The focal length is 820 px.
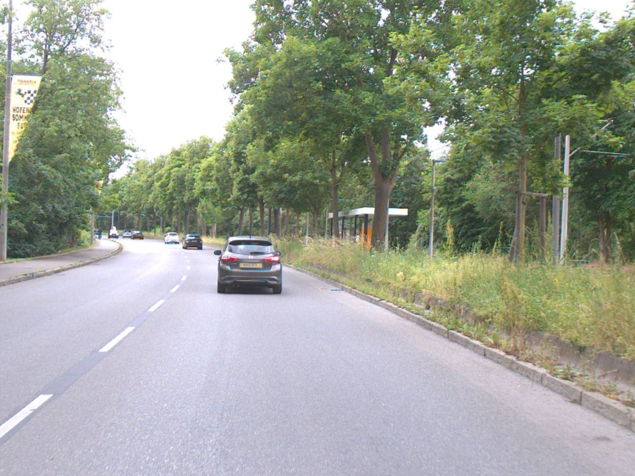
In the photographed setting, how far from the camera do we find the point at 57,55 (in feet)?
151

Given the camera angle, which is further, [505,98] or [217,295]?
[217,295]

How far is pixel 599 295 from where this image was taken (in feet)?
29.8

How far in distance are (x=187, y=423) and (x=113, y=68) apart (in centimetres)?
4504

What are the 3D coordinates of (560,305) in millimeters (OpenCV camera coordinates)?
(3078, 820, 10546)

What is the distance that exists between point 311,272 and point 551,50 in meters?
20.6

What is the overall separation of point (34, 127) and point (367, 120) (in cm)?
2163

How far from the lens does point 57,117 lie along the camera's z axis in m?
42.2

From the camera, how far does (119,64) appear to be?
4668 cm

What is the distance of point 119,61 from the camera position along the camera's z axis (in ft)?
153

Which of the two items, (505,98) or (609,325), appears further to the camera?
(505,98)

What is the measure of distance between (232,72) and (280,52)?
9.00ft

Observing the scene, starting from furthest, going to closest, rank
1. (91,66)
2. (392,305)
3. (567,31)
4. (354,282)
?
(91,66) → (354,282) → (392,305) → (567,31)

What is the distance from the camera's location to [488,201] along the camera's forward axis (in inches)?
2364

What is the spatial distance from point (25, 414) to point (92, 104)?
37562 millimetres

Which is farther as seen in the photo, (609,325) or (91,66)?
(91,66)

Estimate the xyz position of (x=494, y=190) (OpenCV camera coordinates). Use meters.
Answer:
(12.70, -3.27, 59.68)

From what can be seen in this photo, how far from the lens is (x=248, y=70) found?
28.2 meters

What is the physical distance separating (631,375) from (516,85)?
855 centimetres

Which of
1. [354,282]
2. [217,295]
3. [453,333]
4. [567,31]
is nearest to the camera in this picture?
[453,333]

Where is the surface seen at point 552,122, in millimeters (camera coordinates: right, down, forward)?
(3971, -1870, 14061)

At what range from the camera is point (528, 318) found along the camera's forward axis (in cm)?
1090

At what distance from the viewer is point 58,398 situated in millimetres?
7786
